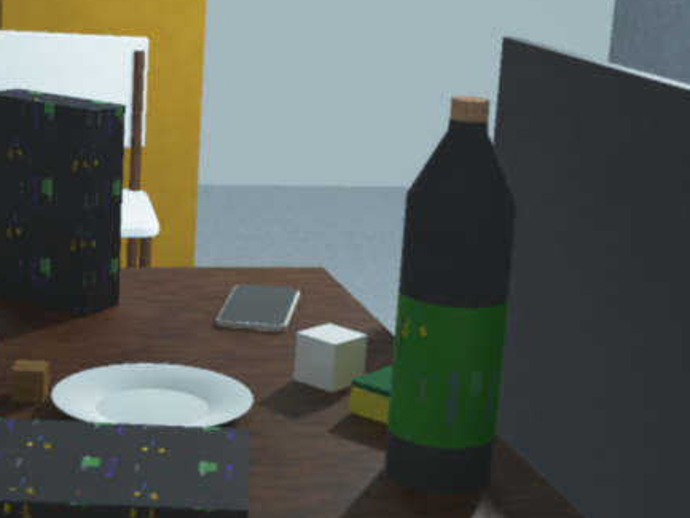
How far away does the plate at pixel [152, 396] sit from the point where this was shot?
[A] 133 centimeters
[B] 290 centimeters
[A]
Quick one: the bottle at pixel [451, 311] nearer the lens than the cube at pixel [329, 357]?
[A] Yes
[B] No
[A]
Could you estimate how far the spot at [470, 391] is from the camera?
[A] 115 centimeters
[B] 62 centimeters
[A]
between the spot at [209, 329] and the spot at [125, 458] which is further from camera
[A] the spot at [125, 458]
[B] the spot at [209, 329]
[B]
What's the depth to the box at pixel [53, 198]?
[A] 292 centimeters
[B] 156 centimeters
[B]
